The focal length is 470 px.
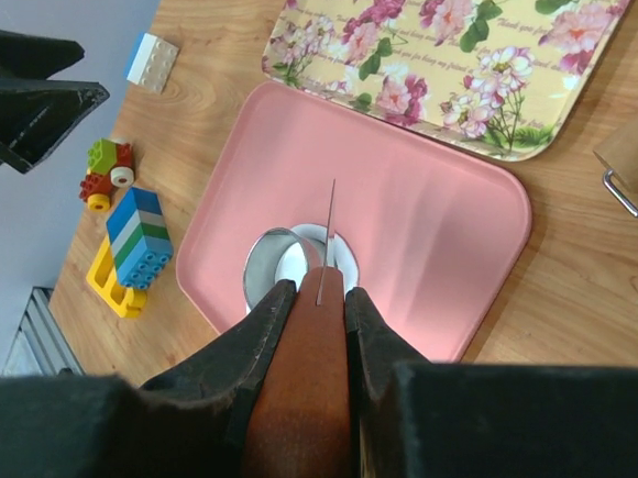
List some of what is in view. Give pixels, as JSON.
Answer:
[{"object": "scraper", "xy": [303, 381]}]

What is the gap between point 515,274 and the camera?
0.267 meters

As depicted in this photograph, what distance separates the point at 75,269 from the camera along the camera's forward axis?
2.265 ft

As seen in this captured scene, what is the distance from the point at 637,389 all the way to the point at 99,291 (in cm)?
62.5

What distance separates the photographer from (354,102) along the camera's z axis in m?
0.375

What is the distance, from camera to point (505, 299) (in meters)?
0.269

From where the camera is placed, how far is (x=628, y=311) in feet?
0.740

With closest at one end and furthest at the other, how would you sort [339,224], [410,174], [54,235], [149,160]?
[410,174] → [339,224] → [149,160] → [54,235]

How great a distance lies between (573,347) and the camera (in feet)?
0.786

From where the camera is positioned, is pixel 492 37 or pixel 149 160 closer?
pixel 492 37

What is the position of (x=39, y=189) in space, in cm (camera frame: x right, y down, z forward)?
(-42.2, -7.5, 72.9)

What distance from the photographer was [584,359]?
0.772 feet

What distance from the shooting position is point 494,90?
295 millimetres

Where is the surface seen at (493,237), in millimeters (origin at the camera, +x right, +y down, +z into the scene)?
(105, -1, 279)

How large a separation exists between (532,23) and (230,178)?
298 millimetres

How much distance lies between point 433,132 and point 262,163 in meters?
0.187

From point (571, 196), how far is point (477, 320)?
87mm

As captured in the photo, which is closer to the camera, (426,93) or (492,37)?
(492,37)
